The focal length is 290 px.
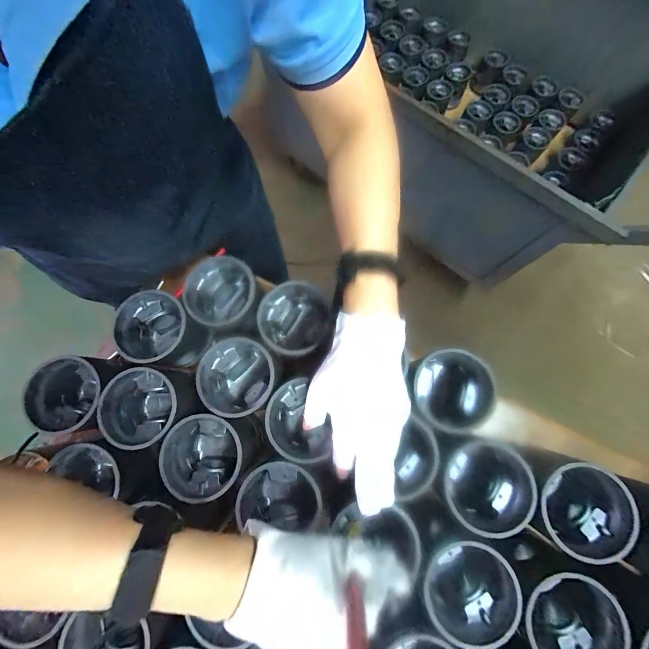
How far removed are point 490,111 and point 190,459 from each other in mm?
1388

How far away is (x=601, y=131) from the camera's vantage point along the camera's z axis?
100.6 centimetres

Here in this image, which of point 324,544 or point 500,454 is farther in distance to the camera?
point 500,454

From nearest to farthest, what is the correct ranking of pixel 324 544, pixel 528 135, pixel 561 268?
pixel 324 544 < pixel 528 135 < pixel 561 268

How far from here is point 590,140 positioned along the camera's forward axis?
3.353 feet

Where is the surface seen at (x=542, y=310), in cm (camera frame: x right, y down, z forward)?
(124.6, -8.1, 165.3)

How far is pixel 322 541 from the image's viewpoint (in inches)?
9.52

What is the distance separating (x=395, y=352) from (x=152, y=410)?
34.1 centimetres

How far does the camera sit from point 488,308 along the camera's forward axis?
6.286ft

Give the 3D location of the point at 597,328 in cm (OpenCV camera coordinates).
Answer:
(130.5, 1.8, 137.9)

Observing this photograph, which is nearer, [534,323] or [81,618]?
[81,618]

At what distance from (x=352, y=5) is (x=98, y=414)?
45.2cm

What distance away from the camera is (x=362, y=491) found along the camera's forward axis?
29.2 centimetres

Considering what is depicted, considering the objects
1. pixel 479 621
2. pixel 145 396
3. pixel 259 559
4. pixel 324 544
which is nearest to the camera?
pixel 259 559

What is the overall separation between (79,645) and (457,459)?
0.441 meters

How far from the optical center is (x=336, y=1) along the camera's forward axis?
8.00 inches

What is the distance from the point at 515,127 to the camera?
1.008m

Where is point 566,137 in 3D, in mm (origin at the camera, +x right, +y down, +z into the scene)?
(897, -693, 1070)

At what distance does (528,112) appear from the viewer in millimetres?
1054

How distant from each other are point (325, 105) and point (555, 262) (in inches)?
70.24

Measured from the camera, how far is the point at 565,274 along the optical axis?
60.41 inches

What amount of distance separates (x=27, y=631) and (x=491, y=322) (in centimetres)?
214.8

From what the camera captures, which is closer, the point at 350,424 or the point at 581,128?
the point at 350,424
